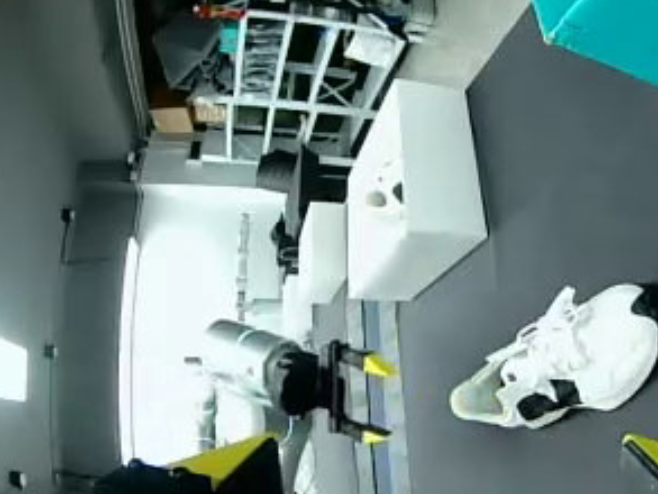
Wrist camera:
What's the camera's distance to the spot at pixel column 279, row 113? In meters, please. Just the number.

4.94

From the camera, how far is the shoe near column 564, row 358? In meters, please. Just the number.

0.40

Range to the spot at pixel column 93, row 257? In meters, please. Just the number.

4.88

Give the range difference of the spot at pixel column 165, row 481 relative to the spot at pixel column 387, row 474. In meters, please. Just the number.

-1.26

